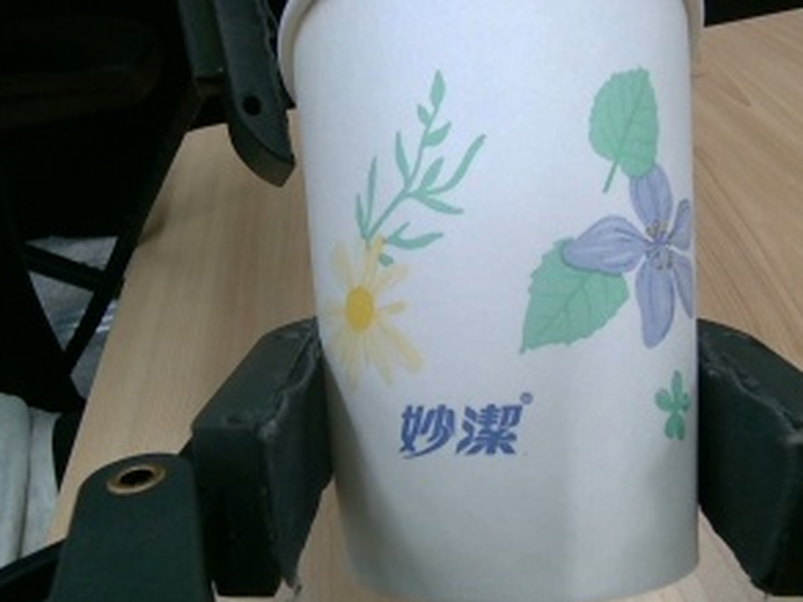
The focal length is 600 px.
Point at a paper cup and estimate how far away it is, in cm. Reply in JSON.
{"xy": [496, 130], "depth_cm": 7.2}
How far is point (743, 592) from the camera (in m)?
0.19
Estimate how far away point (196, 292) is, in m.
0.33
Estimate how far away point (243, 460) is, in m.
0.07
